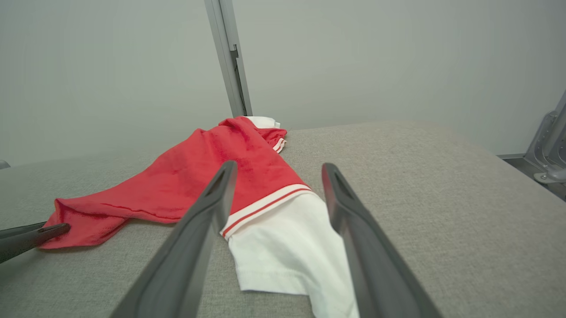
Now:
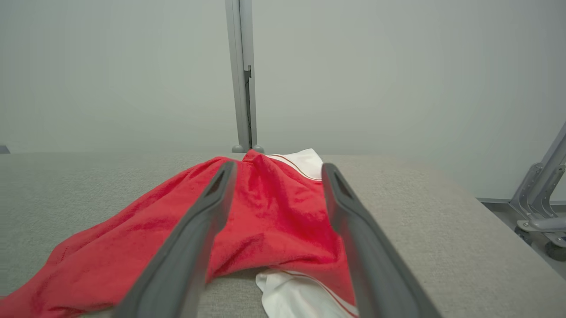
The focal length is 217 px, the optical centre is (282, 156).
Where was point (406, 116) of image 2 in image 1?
[407, 78]
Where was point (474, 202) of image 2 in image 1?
[490, 155]
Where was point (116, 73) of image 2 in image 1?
[100, 73]
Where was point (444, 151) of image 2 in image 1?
[451, 110]
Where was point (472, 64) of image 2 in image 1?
[474, 10]
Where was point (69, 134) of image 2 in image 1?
[66, 142]
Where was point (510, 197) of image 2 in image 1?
[524, 150]
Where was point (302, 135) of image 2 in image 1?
[299, 112]
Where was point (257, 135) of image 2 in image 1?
hidden
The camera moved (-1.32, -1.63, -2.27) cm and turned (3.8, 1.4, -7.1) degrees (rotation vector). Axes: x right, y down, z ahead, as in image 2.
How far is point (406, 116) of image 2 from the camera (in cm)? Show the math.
Match in image 1: (407, 78)
Lens distortion: small
With the camera's turn undone = (407, 78) rotated by (-3.8, -1.4, 7.1) degrees = (405, 110)
Disparity in y = 110 − 116 = -6 px, too small to triangulate
Estimated depth ≈ 65.6 cm
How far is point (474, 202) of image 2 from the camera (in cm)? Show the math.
Match in image 1: (490, 155)
Lens distortion: too large to triangulate
Estimated depth ≈ 31.9 cm
